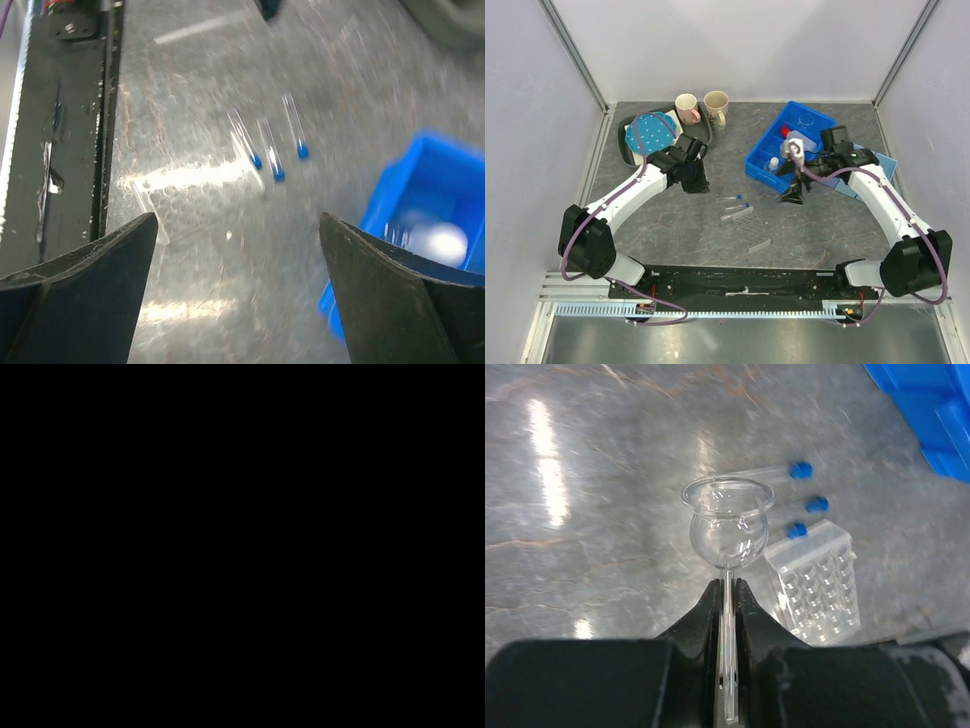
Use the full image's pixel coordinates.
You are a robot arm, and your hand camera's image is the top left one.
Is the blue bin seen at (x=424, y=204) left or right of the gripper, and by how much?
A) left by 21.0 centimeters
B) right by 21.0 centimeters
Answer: B
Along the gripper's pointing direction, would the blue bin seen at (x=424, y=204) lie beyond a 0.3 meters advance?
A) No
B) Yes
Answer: A
